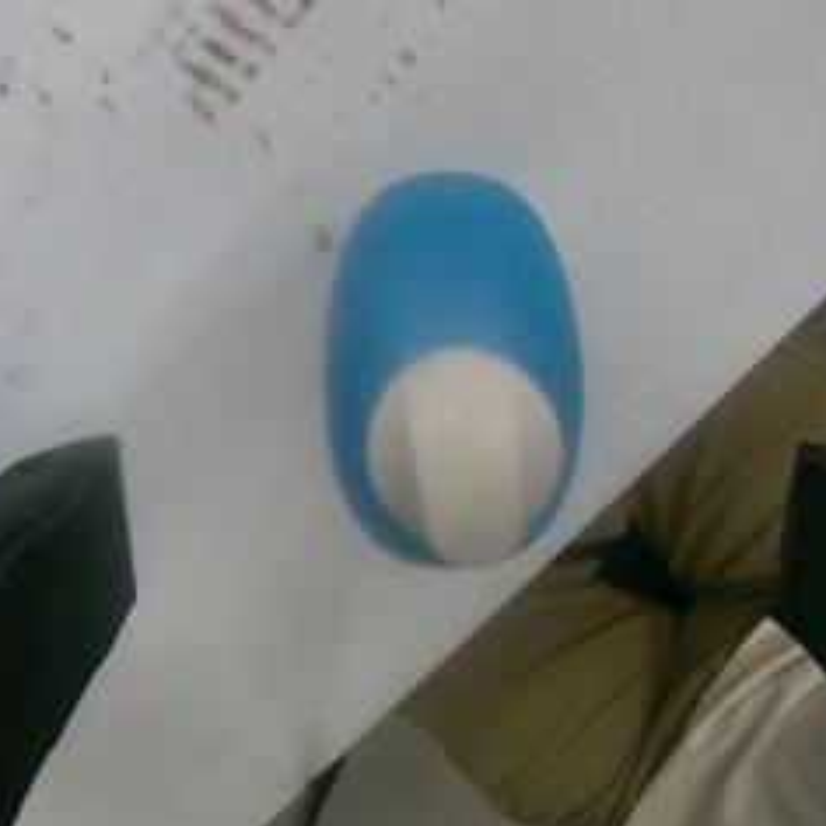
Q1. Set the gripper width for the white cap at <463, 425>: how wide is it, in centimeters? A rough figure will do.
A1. Something like 3 cm.

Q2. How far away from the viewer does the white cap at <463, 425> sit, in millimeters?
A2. 119 mm from the camera.

